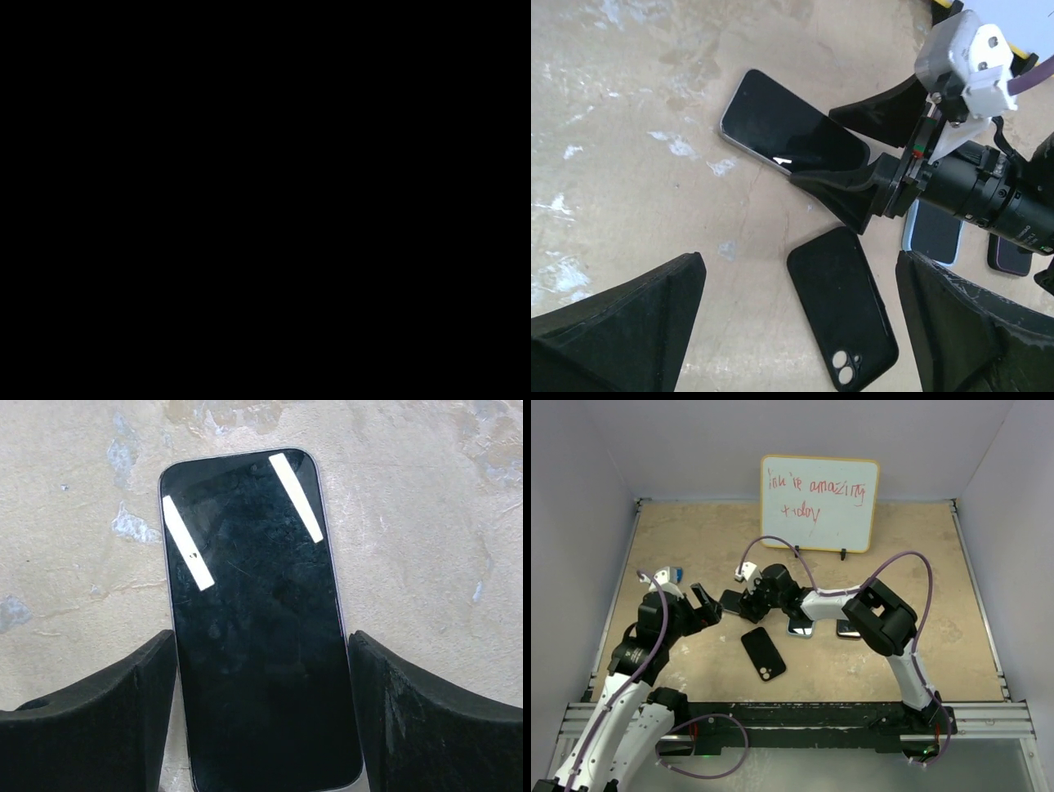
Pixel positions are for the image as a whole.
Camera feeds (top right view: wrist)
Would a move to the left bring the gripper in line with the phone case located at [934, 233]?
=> no
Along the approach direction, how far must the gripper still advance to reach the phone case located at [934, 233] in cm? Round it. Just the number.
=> 15
